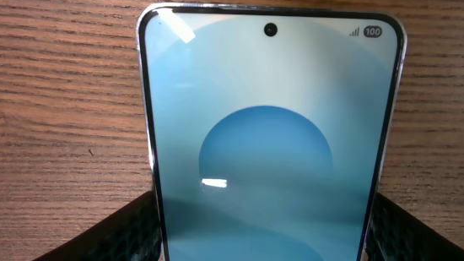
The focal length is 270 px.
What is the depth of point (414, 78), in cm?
8.4
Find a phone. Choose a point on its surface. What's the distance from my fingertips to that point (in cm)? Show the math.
Where the fingertips would meet: pixel (263, 206), depth: about 9.5 cm
Phone: pixel (270, 79), depth: about 7.1 cm
Forward = object depth - fingertip depth = 7.1 - 9.5 = -2.4 cm
Right of the fingertips: about 0.2 cm
Down from the fingertips: about -4.1 cm
Straight-line distance = sqrt(forward^2 + right^2 + down^2) = sqrt((-2.4)^2 + 0.2^2 + (-4.1)^2) = 4.8 cm
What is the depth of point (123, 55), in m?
0.081
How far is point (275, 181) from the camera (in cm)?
8.2
